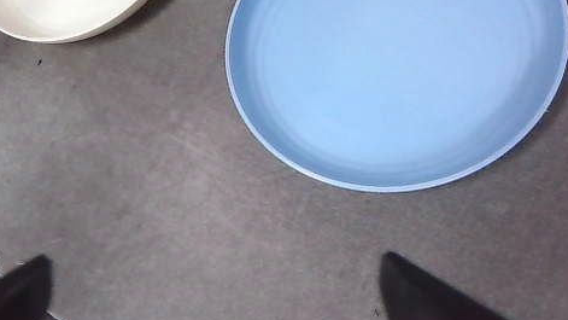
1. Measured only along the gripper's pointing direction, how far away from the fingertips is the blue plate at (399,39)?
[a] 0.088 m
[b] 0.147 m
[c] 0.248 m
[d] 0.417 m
[c] 0.248 m
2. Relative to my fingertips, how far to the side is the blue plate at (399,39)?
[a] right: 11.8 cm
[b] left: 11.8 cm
[a] right: 11.8 cm
